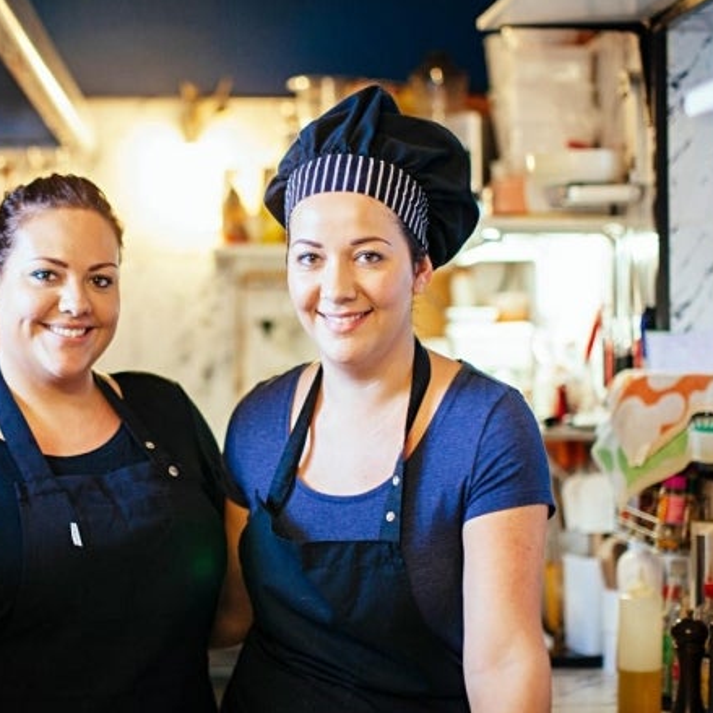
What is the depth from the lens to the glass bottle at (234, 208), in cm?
409.4
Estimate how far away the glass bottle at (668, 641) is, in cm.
235.0
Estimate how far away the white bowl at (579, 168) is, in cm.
293.6
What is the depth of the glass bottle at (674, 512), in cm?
237.5
